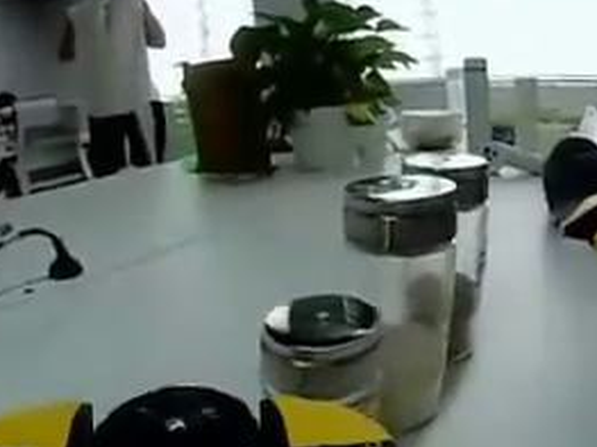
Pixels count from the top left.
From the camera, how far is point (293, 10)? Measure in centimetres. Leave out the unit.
282.4

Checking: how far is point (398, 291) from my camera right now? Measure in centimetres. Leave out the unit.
20.8

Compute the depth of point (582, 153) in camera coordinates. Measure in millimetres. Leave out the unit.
555

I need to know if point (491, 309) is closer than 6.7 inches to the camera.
No

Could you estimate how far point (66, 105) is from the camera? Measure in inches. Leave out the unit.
109.4

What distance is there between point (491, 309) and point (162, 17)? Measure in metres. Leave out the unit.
3.960

